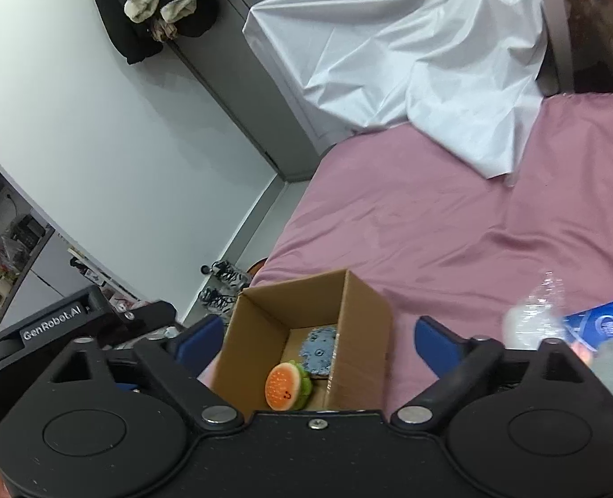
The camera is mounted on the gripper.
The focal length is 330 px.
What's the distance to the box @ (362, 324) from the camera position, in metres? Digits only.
0.282
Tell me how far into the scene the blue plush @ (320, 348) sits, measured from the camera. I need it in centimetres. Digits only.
33.8
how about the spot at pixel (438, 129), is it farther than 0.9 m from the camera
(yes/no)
no
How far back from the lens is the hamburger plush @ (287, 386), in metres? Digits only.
0.330
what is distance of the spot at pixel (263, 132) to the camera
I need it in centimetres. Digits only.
151.3
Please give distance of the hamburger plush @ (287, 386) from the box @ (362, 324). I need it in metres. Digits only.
0.116
